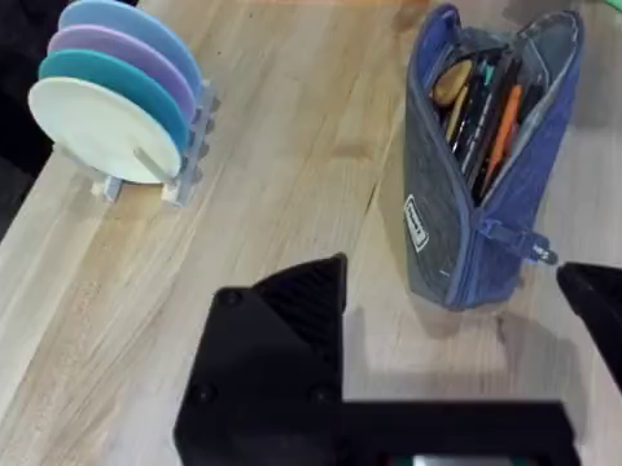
How much distance separates the camera from the point at column 58, row 391? (Unit: millimetres) Number only.
382
Is the distance from the camera to the point at column 34, row 276 greater than the distance to the point at column 141, row 100? True or false?
True
need distance the point at column 123, row 282 to the point at column 58, row 391
(Unit: millimetres) Number only.
94
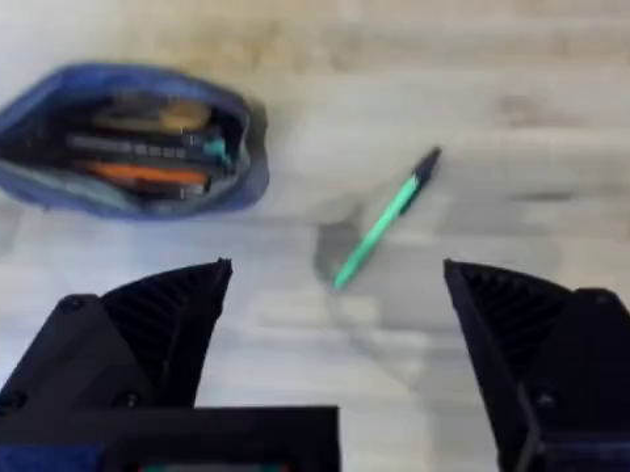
How much distance separates the camera from the point at column 360, row 197? (Unit: millimetres) Number only.
409
need distance the point at column 383, row 307 to the point at column 15, row 345
(Unit: millimetres) Number only.
348
